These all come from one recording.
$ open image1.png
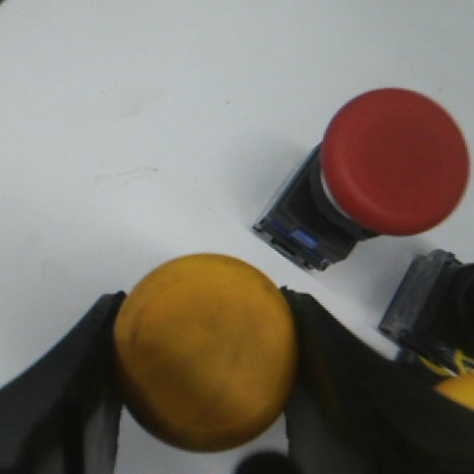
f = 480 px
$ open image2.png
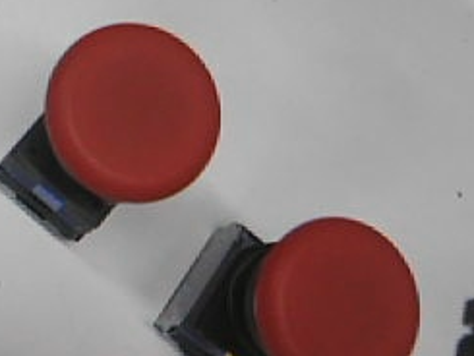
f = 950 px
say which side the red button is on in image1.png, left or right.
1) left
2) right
2)
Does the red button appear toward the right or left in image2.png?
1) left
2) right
1)
